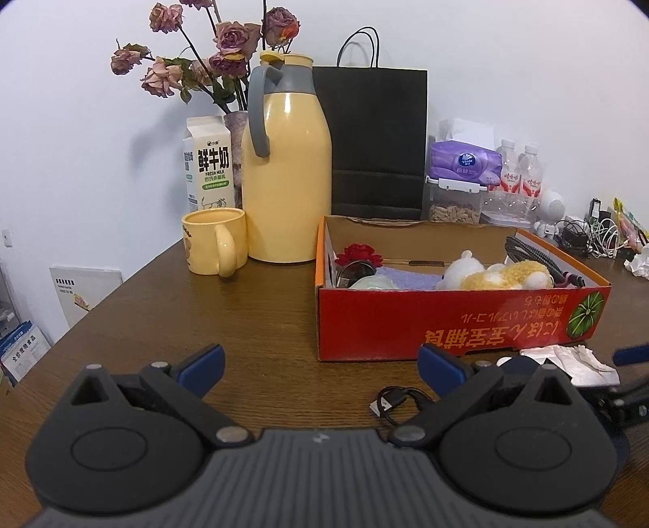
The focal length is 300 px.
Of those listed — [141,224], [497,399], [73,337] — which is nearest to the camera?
[497,399]

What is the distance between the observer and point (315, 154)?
15.89 inches

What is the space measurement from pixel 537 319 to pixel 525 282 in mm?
40

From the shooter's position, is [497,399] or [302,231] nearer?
[497,399]

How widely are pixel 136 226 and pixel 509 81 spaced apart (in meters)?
1.029

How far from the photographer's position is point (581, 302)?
223 millimetres

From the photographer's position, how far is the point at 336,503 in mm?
40

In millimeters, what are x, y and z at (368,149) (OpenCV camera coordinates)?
(83, -220, 512)

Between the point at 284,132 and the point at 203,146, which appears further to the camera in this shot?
the point at 203,146

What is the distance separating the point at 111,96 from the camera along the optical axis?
0.580m

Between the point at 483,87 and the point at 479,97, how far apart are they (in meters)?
0.030

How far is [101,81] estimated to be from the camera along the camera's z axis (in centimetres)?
56.1

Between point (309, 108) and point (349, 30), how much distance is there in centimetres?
31.9

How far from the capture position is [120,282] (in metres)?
0.796

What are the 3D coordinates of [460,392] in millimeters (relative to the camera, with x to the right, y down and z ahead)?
(39, 35, 75)

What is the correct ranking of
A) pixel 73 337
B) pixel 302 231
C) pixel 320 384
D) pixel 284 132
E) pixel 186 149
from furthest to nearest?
pixel 186 149
pixel 302 231
pixel 284 132
pixel 73 337
pixel 320 384

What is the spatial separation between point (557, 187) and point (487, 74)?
1.098ft

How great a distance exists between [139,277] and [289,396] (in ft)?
1.065

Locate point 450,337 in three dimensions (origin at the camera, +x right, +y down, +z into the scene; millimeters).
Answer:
(109, 56, 237)

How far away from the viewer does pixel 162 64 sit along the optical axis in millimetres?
355

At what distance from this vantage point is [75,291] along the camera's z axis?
32.74 inches

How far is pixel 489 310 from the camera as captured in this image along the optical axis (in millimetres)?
224

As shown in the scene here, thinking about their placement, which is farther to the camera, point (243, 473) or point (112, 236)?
point (112, 236)
